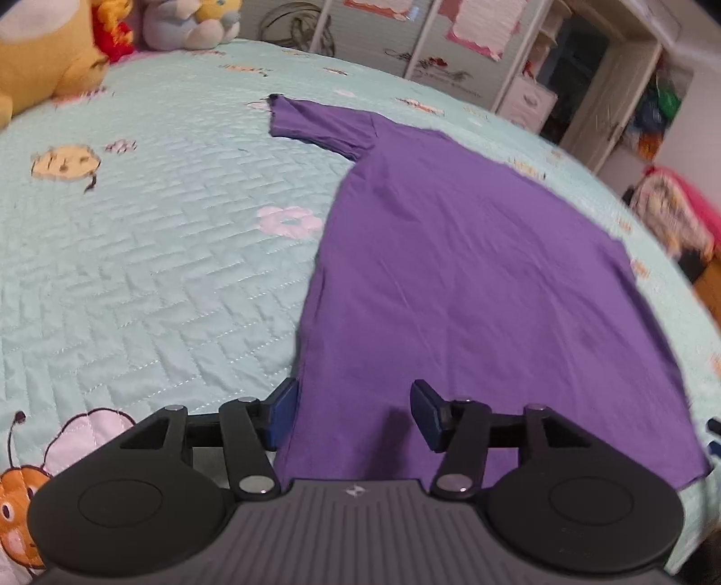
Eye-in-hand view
the spot at pixel (136, 521) depth (metres)	0.04
range to the spot at pixel (272, 136) (metres)	0.35
the spot at pixel (454, 464) distance from viewpoint (metres)	0.07
camera range to the spot at pixel (406, 50) (metres)	1.78
deeper object, the spot at pixel (360, 226) vs the spot at pixel (469, 128)	spot at pixel (469, 128)
the spot at pixel (105, 361) depth estimate (metres)	0.12
straight-line distance the spot at pixel (136, 521) to the spot at pixel (360, 226) (metres)	0.24
